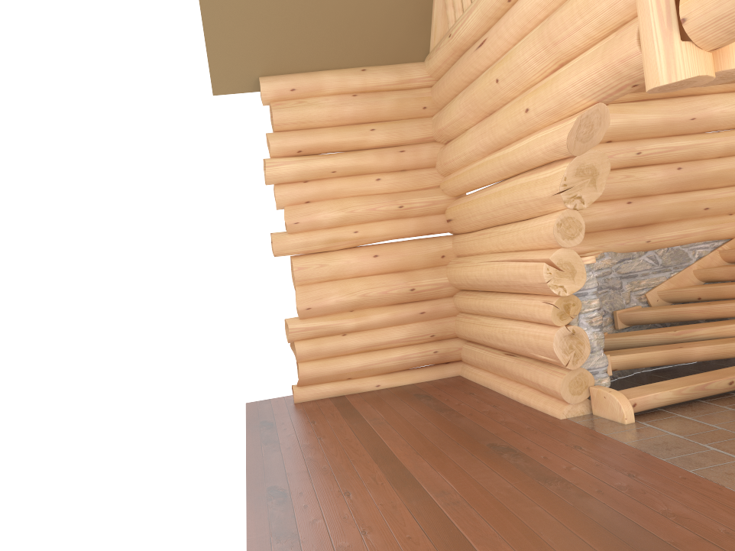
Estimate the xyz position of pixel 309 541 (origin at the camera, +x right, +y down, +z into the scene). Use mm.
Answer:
(-374, 1726, 4409)

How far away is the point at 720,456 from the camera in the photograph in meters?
4.90

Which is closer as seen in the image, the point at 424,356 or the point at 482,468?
the point at 482,468

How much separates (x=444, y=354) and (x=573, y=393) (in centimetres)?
309

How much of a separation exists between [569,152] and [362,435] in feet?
11.2

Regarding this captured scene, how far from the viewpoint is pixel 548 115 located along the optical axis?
6.06 metres

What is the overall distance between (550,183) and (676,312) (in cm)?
255

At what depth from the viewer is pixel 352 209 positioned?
9157 millimetres

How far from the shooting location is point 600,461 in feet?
16.9

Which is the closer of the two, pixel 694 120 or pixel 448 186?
pixel 694 120

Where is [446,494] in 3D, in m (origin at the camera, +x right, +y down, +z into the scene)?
(0.57, 1.59, 4.92)

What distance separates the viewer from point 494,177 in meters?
7.62

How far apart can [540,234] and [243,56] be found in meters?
4.65

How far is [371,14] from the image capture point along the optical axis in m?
8.83

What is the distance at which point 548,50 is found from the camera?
5.83 meters

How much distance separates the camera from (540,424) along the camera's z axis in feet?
21.0

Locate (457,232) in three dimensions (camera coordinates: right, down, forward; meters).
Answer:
(1.26, -0.60, 9.51)

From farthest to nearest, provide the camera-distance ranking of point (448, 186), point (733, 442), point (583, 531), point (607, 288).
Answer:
point (448, 186), point (607, 288), point (733, 442), point (583, 531)

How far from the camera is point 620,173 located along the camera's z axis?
26.0 ft

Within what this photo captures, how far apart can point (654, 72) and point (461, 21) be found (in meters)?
3.92

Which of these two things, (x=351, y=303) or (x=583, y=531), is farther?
(x=351, y=303)

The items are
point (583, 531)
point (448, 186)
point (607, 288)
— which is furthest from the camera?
point (448, 186)

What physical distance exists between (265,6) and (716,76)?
577cm
